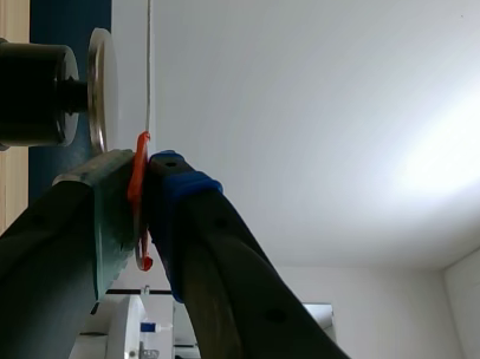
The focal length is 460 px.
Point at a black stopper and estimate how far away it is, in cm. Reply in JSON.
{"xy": [33, 97], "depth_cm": 14.8}
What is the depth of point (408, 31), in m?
1.12
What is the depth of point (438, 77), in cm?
124.7
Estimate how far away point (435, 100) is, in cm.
132.8
